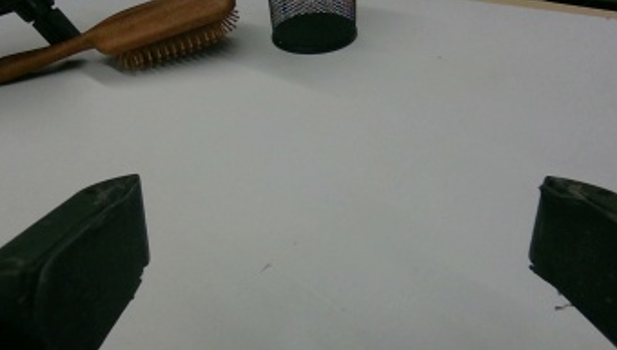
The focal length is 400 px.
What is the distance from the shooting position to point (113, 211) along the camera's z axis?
71 mm

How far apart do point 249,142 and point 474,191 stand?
143 millimetres

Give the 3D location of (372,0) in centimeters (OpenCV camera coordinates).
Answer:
(7.4, -19.9, 44.5)

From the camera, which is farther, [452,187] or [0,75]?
[0,75]

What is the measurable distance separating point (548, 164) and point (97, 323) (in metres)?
0.244

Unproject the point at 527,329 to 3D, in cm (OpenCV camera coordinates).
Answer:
(8.9, 6.3, 16.3)

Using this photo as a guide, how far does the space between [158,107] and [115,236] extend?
10.09 inches

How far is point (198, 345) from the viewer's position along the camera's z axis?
16.6 centimetres

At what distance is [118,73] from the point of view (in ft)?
1.159

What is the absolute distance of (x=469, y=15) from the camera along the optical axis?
397 mm

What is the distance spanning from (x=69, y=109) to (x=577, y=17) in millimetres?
467

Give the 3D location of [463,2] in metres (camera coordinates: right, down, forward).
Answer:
(0.168, -0.187, 0.423)

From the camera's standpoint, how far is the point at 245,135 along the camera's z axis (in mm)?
272

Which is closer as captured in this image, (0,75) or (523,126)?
(523,126)

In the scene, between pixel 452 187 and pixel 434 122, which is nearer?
pixel 452 187

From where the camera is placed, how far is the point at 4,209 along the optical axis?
233 mm

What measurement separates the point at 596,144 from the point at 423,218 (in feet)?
0.419

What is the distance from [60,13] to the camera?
0.350 metres

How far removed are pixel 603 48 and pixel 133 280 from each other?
398mm

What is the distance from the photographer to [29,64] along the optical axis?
0.349m

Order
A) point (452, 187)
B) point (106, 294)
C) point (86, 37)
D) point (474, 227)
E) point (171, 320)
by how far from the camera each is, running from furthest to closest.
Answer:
point (86, 37) → point (452, 187) → point (474, 227) → point (171, 320) → point (106, 294)

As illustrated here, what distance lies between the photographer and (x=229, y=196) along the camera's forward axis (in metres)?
0.229

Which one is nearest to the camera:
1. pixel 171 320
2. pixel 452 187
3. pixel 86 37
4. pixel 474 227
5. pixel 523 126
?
pixel 171 320
